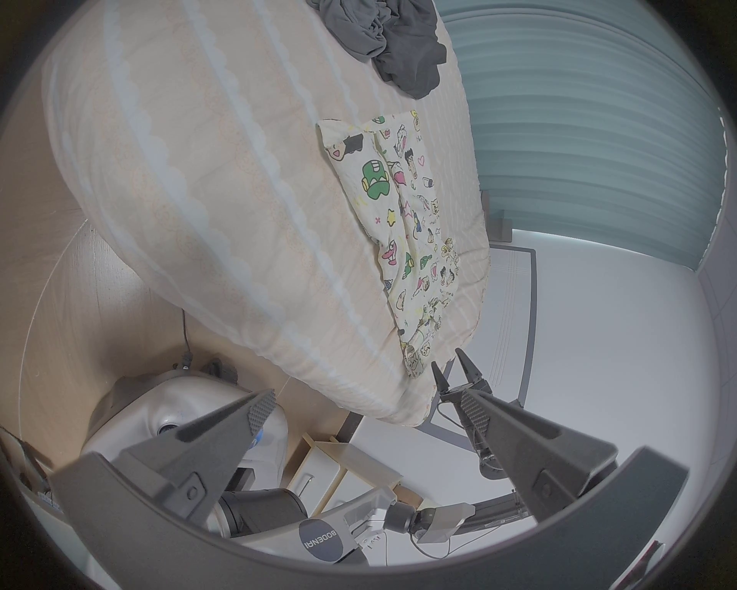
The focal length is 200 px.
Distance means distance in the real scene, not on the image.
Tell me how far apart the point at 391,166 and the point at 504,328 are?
45.85 inches

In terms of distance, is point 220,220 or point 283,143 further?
point 283,143

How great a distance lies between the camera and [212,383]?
305 mm

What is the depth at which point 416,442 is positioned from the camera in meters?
0.847

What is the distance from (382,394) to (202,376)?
1.261 feet

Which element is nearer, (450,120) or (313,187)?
(313,187)

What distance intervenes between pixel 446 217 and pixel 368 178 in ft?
1.465

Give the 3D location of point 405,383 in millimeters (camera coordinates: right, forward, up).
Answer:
(108, 525, -249)

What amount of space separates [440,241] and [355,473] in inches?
35.34

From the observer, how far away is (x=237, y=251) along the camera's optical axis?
0.143 meters

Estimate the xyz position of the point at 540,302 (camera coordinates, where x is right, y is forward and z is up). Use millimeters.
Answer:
(1108, 1024, -50)

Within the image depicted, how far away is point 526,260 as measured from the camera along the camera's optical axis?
1254mm

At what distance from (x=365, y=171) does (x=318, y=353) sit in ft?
0.757

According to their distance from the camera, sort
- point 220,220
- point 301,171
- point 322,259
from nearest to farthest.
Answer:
1. point 220,220
2. point 301,171
3. point 322,259

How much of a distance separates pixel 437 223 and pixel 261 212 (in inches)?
17.51

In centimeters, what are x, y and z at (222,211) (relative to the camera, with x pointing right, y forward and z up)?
(-11.1, 12.5, 6.4)

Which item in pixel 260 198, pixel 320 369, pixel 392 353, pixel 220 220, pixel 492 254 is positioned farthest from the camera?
pixel 492 254

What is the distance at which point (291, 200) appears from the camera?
0.171 meters

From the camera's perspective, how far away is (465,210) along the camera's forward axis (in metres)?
0.813

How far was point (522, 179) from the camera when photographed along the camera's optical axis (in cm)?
118.2

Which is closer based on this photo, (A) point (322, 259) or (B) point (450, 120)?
(A) point (322, 259)

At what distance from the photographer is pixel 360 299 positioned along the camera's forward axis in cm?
28.6

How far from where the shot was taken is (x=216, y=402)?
29.1 cm
